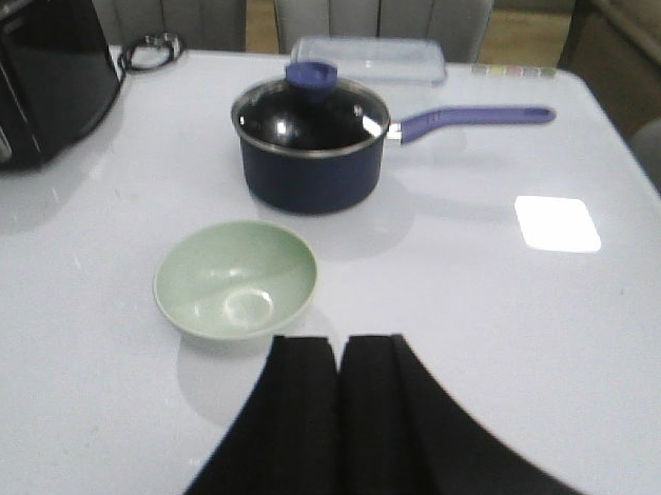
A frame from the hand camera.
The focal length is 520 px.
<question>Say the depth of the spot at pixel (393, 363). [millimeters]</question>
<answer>Roughly 104 mm from the viewpoint.</answer>
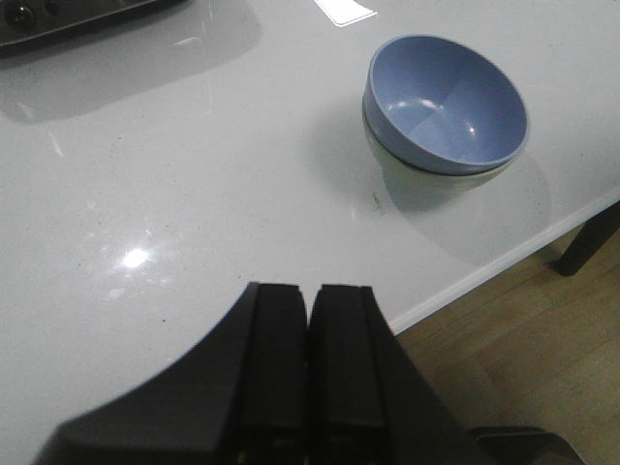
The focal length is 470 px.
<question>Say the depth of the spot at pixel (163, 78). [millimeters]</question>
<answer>Roughly 490 mm from the viewpoint.</answer>
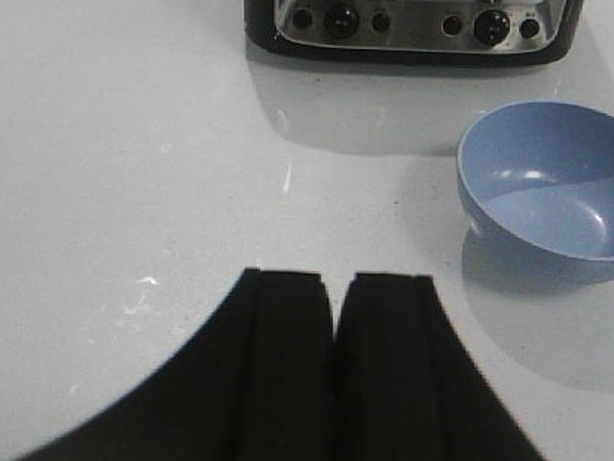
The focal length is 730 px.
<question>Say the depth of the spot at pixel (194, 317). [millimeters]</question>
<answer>Roughly 434 mm from the viewpoint.</answer>
